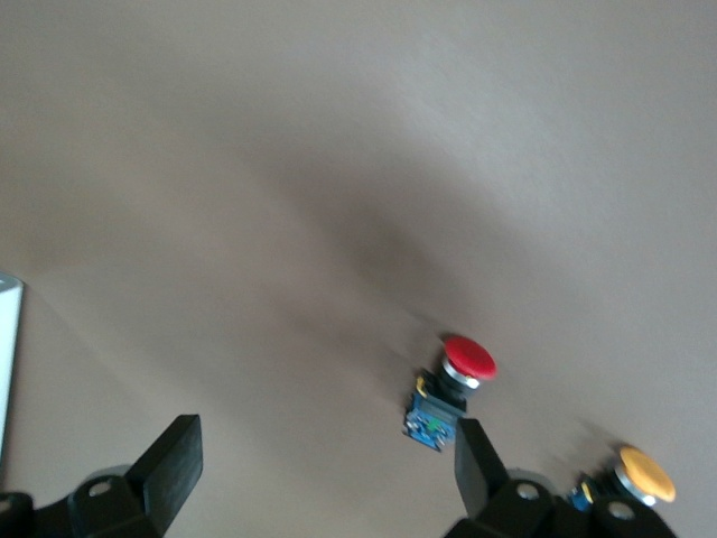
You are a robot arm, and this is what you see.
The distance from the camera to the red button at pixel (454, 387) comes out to 29.9cm.
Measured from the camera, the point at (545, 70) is 26.1cm away.
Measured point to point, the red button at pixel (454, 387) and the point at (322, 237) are 14.0cm apart.
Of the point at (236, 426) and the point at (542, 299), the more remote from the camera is the point at (236, 426).
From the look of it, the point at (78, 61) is 30.2cm from the camera.
